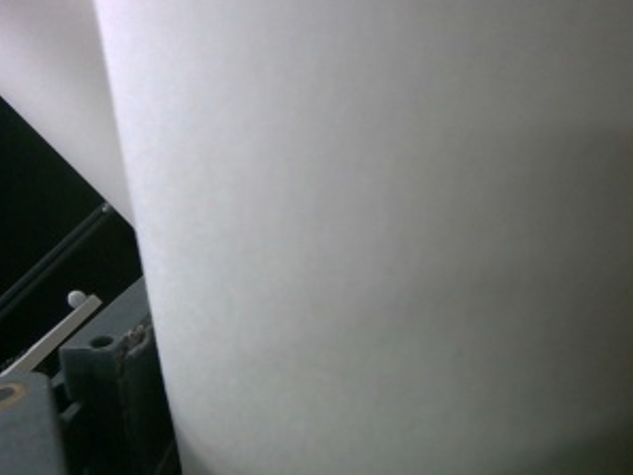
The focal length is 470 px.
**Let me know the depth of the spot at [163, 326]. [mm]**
63

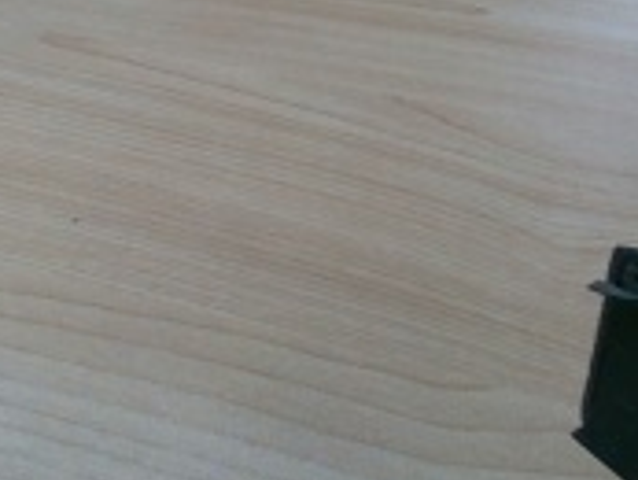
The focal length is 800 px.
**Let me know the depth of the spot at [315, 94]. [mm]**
251

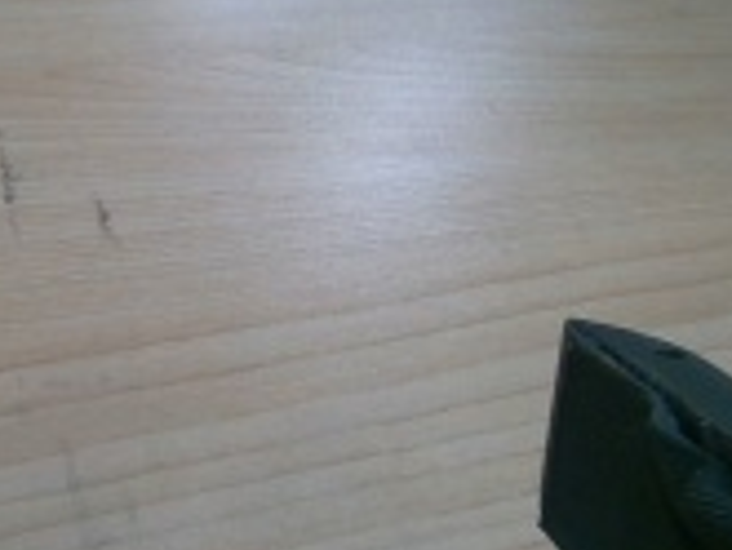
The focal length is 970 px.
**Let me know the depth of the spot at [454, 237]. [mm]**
244

